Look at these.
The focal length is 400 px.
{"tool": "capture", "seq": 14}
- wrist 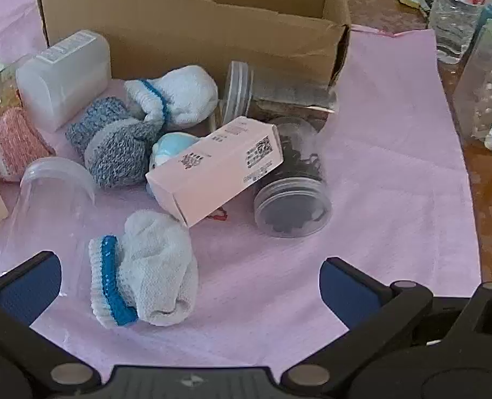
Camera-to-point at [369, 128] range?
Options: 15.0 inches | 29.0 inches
15.0 inches
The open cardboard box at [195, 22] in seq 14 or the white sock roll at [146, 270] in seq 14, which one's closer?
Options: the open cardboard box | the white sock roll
the white sock roll
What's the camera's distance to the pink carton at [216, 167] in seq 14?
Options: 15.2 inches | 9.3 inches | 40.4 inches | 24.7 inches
9.3 inches
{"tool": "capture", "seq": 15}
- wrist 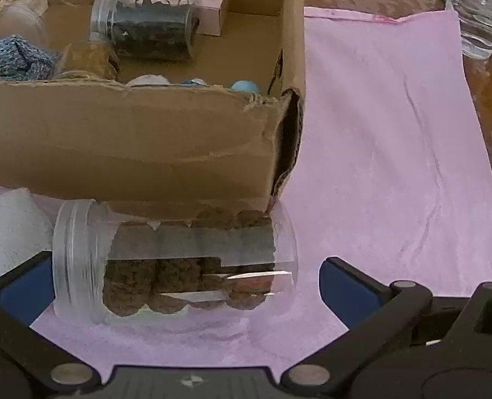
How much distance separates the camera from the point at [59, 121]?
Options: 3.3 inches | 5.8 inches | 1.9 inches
5.8 inches
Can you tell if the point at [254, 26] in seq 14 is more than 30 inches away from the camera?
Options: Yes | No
No
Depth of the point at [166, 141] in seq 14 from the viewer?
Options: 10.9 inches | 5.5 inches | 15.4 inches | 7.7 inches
10.9 inches
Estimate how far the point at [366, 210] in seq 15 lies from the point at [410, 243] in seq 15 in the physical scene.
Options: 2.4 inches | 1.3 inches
1.3 inches
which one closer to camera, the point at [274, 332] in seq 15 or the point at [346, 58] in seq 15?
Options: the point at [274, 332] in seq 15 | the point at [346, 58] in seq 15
the point at [274, 332] in seq 15
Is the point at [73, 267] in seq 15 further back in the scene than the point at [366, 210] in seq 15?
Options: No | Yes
No
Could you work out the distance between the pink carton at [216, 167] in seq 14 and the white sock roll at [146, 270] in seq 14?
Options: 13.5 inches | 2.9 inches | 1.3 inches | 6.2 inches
2.9 inches
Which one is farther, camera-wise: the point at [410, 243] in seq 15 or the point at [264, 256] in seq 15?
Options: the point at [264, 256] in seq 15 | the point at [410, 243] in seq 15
the point at [410, 243] in seq 15
